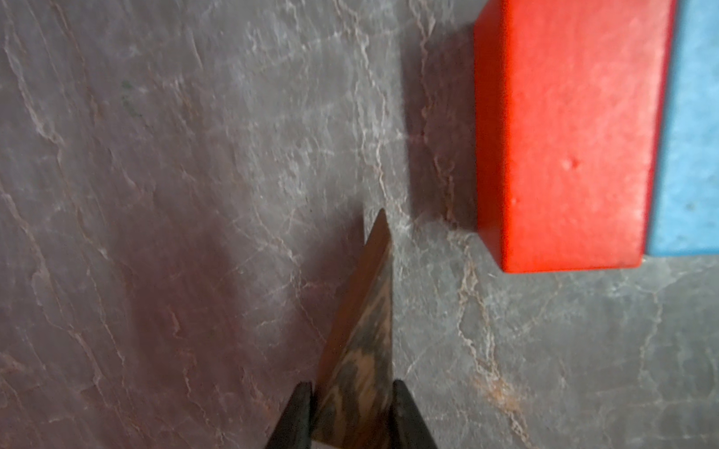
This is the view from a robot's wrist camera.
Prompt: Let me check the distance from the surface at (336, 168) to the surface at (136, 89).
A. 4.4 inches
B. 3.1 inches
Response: B

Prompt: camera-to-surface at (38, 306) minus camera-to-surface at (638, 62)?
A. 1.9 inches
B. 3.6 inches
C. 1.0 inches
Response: B

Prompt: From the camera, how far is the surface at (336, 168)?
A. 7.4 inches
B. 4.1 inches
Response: B

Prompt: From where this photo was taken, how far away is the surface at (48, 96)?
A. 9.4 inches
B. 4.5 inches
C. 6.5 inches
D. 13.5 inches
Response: B

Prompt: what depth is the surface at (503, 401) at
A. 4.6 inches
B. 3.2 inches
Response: A

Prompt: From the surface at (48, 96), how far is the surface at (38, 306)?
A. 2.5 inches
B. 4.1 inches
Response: B

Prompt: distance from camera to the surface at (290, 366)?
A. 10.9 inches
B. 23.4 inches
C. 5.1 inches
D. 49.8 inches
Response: C

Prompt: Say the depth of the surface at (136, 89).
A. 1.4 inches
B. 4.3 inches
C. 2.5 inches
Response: B

